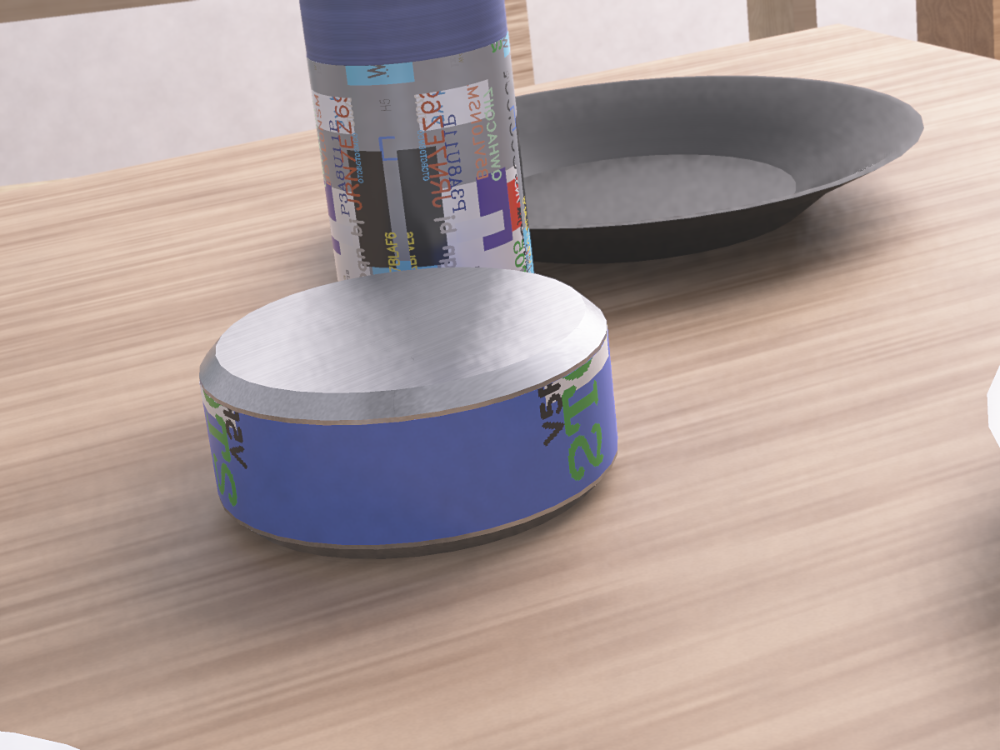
1. How far back from the lens is point (x=786, y=154) in centimetres? Number only.
63.4
2. How far back from the lens is the can @ (x=410, y=412) in centimetres? Number only.
39.0
3. How far back from the lens is point (x=628, y=536) in centimetres? Number only.
40.2
